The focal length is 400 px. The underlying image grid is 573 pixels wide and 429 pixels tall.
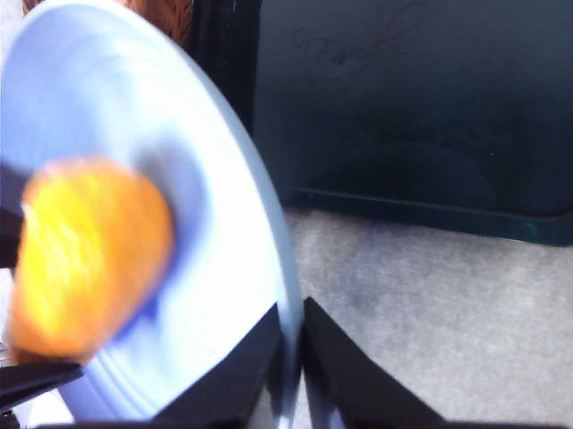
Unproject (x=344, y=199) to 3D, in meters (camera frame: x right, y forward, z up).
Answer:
(0.028, 0.224, 0.008)

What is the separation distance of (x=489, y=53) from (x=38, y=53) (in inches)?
7.41

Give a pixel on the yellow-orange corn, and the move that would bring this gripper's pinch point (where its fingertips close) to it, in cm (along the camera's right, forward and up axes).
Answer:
(84, 249), offset (-7.5, 2.1, 1.7)

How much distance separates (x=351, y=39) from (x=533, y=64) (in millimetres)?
96

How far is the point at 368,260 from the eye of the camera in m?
0.216

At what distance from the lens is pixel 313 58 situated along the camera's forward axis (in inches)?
9.64

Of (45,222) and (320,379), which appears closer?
(320,379)

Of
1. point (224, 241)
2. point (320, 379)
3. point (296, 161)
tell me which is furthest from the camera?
point (296, 161)

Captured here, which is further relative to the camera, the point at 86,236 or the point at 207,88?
the point at 86,236

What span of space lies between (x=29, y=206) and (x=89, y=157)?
0.039 metres

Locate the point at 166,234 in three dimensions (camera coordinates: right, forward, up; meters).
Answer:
(-0.049, 0.156, -0.008)

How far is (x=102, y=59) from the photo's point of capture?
0.147 m

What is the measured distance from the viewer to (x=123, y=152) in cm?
16.4

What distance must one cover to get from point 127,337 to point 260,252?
9.1cm

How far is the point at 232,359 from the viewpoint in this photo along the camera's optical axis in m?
0.083

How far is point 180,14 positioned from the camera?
0.301 meters

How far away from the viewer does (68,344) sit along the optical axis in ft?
0.527

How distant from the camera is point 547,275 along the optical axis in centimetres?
16.5

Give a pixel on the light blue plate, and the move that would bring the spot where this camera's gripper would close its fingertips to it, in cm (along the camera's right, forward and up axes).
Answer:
(215,179), offset (-2.7, 1.2, 4.1)

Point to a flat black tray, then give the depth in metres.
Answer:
(402,115), 0.207 metres
